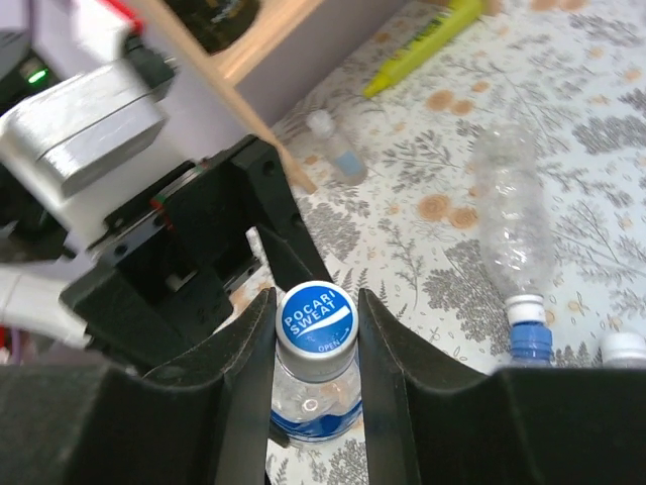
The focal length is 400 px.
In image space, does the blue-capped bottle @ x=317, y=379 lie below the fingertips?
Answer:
yes
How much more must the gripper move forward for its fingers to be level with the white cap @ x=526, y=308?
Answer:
~4 inches
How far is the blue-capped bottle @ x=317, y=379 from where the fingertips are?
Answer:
~1 inch
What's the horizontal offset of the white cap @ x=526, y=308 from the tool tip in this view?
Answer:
right by 7 inches
